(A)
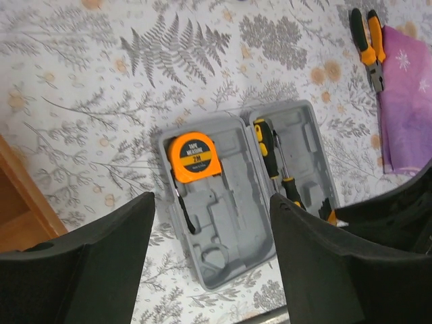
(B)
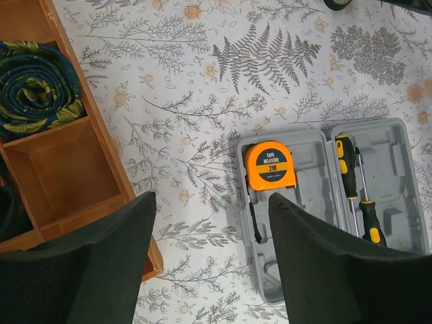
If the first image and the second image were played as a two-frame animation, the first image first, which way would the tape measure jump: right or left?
right
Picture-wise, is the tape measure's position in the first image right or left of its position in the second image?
left
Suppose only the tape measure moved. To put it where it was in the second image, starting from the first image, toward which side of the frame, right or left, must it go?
right
